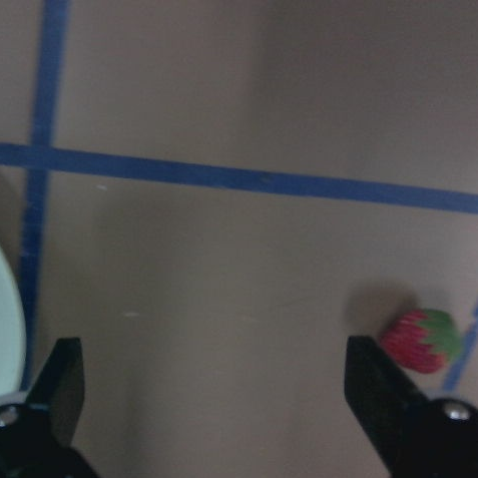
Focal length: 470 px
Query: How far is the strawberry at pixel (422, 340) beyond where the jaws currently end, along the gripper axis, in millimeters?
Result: Estimated 80 millimeters.
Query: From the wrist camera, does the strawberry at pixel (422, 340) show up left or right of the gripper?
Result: My answer: right.
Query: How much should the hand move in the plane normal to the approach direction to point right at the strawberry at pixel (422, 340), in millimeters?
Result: The gripper should go 112 millimeters to the right and 30 millimeters down.
